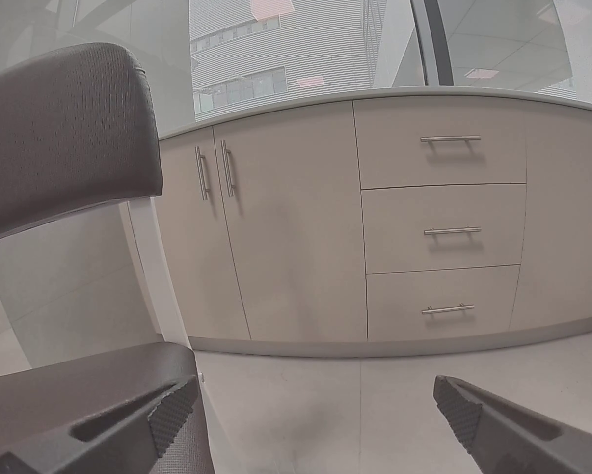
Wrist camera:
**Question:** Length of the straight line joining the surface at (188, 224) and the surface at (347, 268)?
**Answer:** My estimate is 19.0 inches.

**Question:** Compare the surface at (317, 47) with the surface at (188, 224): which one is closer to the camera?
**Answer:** That's the surface at (188, 224).

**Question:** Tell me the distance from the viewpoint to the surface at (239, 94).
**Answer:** That's 50.0 inches.

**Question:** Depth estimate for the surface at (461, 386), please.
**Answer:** 2.7 inches or so.

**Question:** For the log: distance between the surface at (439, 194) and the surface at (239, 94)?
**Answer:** It's about 45.8 inches.

